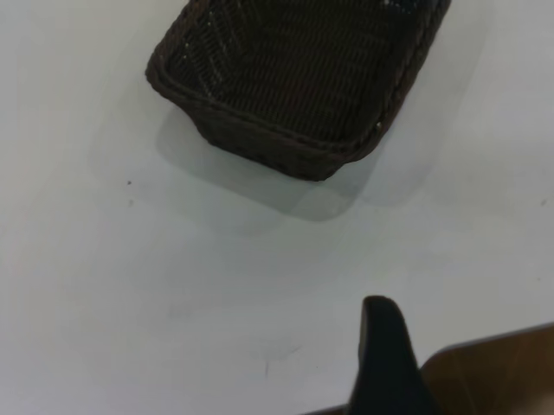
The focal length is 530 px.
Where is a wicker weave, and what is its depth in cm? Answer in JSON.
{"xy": [295, 86], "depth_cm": 51.8}
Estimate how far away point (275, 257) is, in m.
0.449
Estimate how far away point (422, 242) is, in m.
0.453
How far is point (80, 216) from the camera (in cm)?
47.2
